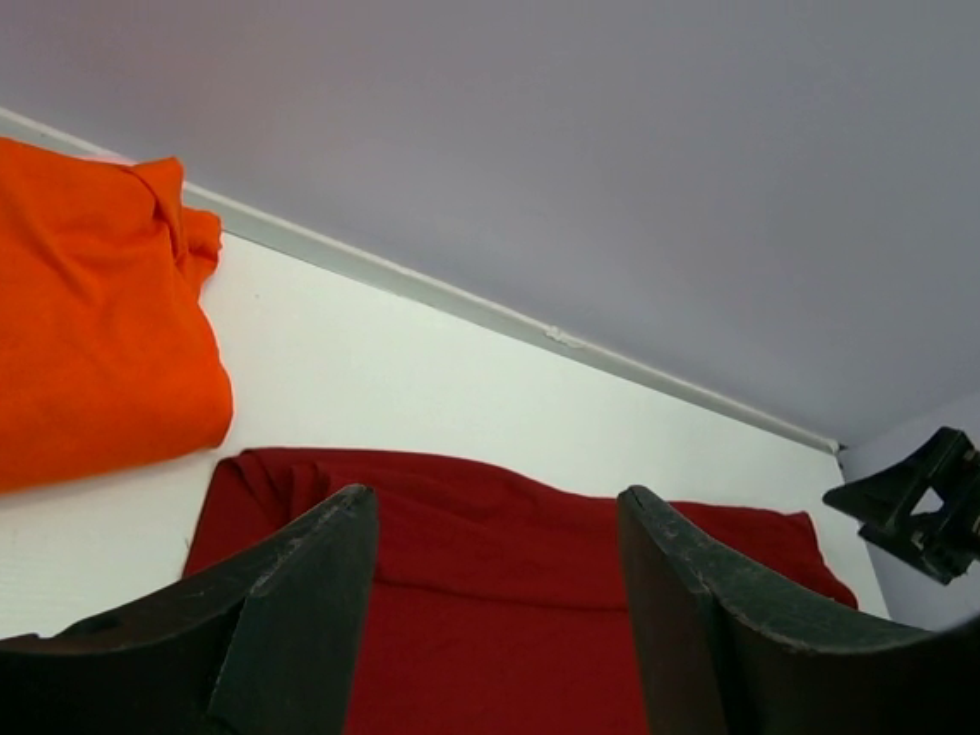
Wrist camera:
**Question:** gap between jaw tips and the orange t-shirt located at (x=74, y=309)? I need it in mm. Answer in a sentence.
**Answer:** Measured from the fingertips, the orange t-shirt located at (x=74, y=309) is 314 mm away.

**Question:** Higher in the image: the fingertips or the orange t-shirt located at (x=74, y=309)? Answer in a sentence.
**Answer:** In the image, the orange t-shirt located at (x=74, y=309) appears higher than the fingertips.

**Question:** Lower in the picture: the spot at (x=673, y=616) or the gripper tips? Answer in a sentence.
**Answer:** In the picture, the spot at (x=673, y=616) appears lower than the gripper tips.

